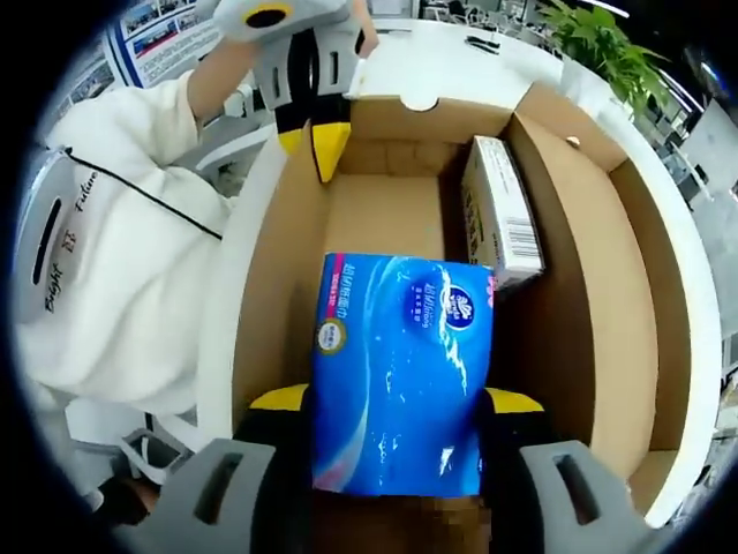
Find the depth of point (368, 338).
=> Approximately 10.7 cm.
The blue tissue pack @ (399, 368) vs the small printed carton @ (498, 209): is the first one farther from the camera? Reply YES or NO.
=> NO.
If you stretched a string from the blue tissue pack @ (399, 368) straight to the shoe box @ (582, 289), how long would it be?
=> Approximately 9.6 cm.
